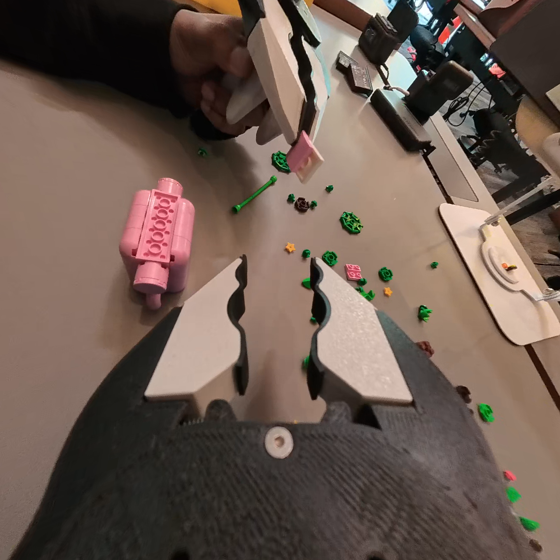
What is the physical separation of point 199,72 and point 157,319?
20.0 centimetres

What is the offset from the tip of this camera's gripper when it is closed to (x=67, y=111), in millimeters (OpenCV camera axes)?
(-175, -124, 40)

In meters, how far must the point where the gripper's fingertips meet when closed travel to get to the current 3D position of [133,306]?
0.10

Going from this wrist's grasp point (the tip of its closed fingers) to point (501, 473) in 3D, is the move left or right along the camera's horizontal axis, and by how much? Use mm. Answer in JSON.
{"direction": "right", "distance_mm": 199}

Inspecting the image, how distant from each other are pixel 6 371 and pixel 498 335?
1.480ft

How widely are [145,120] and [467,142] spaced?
3.34 metres

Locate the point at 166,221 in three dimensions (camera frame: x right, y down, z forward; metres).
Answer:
(-0.067, -0.035, 0.139)

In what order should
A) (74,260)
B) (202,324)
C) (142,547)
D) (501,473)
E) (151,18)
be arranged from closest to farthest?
(142,547) → (202,324) → (74,260) → (151,18) → (501,473)

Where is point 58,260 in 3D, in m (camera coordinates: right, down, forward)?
(-0.140, -0.012, 0.149)

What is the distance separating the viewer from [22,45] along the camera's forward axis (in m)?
0.19

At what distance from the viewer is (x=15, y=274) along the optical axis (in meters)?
0.14

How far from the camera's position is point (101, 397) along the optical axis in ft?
0.20

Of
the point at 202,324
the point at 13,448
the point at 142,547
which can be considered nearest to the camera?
the point at 142,547

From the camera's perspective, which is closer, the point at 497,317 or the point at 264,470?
the point at 264,470

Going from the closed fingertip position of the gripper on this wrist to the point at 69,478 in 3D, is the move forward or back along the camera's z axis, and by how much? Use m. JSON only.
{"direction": "back", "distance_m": 0.105}

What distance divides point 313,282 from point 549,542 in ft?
1.04

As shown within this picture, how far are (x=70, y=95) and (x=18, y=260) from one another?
15.8 centimetres

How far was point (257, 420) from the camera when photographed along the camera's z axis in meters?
0.15

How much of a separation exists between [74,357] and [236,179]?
191 millimetres

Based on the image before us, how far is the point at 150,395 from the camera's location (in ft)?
0.20

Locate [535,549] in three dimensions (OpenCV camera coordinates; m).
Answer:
(0.206, 0.218, 0.190)

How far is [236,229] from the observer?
210mm

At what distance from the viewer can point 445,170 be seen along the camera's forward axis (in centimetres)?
44.7

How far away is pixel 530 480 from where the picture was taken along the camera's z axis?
8.67 inches

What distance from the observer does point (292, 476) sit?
4.5cm

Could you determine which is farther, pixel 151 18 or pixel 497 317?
pixel 497 317

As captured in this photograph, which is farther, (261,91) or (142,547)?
(261,91)
